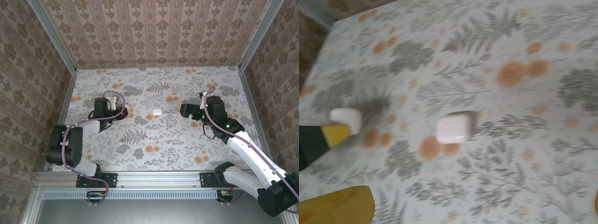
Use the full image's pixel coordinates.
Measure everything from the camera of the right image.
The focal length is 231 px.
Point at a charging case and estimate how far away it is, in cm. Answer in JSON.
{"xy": [454, 127], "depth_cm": 33.9}
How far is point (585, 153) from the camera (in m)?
0.268
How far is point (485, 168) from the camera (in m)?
0.315
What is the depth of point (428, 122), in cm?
39.3
